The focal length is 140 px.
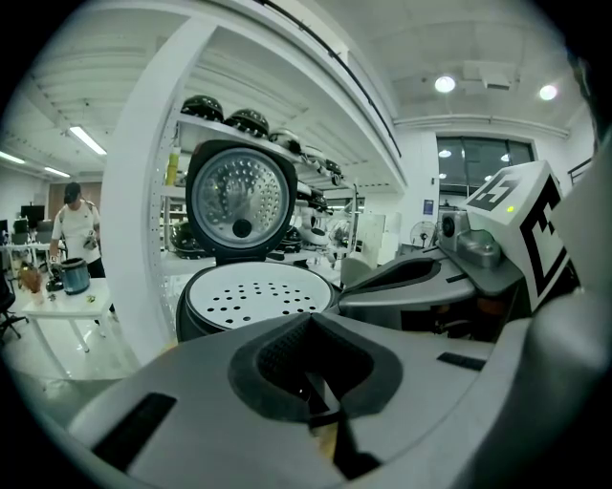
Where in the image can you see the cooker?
(253, 296)

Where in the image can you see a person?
(72, 229)

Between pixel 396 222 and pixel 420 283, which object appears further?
pixel 396 222

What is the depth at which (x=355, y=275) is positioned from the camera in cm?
113.9

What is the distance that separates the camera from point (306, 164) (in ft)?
3.810

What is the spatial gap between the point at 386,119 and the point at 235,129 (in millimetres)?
4746

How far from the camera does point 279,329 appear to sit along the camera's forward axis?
0.079m

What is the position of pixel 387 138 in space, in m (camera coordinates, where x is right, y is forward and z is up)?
(1.424, 2.055, 1.835)

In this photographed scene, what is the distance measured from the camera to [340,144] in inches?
96.78

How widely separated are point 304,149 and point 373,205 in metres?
4.192

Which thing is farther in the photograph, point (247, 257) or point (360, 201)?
point (360, 201)

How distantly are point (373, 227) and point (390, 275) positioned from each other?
4.767 meters

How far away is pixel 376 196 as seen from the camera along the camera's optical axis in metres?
4.620

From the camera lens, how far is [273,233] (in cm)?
37.4

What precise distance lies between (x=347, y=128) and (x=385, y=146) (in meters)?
1.153

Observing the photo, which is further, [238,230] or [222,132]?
[222,132]

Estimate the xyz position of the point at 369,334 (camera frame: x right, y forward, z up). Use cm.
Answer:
(3.3, 6.7, -5.0)

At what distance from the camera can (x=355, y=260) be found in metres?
1.096

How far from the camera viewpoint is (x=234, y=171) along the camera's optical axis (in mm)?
285
